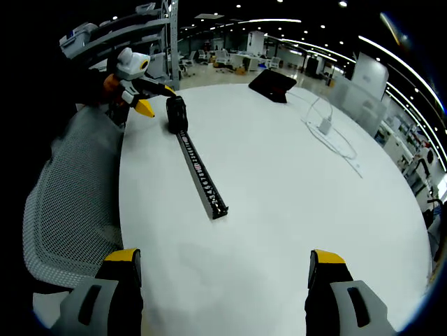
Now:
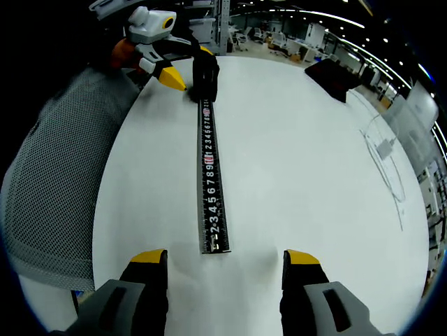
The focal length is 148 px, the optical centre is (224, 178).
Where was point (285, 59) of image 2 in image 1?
[231, 74]
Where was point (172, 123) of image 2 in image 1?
[161, 151]
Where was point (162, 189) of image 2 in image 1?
[171, 193]
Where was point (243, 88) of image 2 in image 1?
[204, 115]
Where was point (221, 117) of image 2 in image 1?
[195, 140]
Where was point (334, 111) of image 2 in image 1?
[278, 113]
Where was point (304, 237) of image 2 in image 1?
[274, 197]
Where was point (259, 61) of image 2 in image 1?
[210, 88]
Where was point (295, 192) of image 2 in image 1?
[258, 173]
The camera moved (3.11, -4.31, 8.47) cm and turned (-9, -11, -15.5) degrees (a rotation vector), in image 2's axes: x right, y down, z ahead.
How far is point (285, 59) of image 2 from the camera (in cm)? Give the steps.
Same point in image 1: (231, 74)
Lens distortion: too large to triangulate
Depth ~ 252.5 cm
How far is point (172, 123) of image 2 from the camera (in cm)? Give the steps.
Same point in image 1: (161, 151)
Lens distortion: too large to triangulate
Depth ~ 21.1 cm
